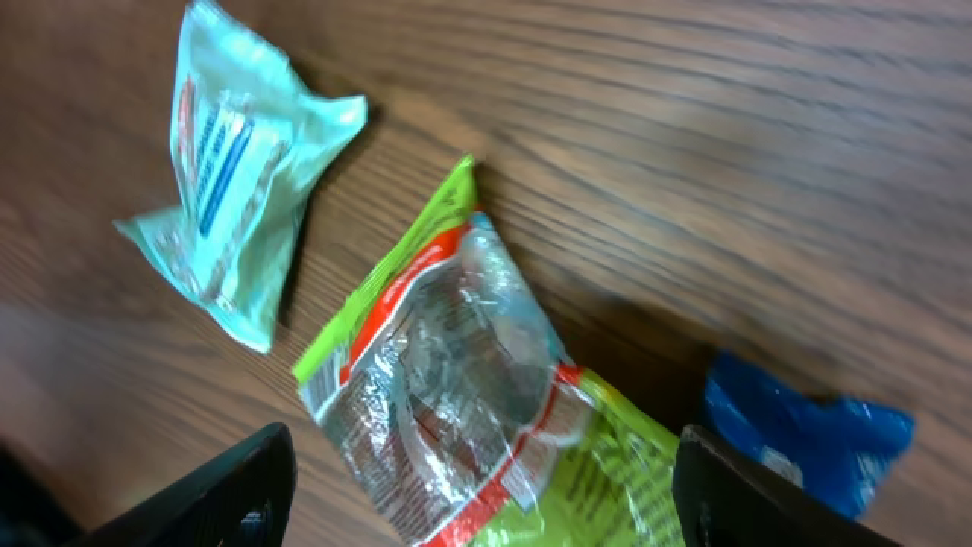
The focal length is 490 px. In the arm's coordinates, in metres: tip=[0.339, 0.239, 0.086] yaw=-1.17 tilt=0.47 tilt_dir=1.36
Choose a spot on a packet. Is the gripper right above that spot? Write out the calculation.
Packet: at (258, 134)
Going straight down, the gripper lands at: (568, 342)
Offset right in the image ≈ -0.115 m
Offset up in the image ≈ 0.069 m
Image right, in the arm's axes = (cos(yaw), sin(yaw)) = (cos(-1.17), sin(-1.17)) = (0.390, -0.921)
Image up, in the arm's axes = (-sin(yaw), cos(yaw)) = (0.921, 0.390)
Move = offset right × image right + offset up × image up = -0.115 × (0.390, -0.921) + 0.069 × (0.921, 0.390) = (0.019, 0.133) m
New position = tip + move = (0.339, 0.239) + (0.019, 0.133) = (0.358, 0.372) m
Length of the move = √(0.019² + 0.133²) = 0.134 m
Lined up (within 0.02 m)? 0.134 ≥ 0.02, so no
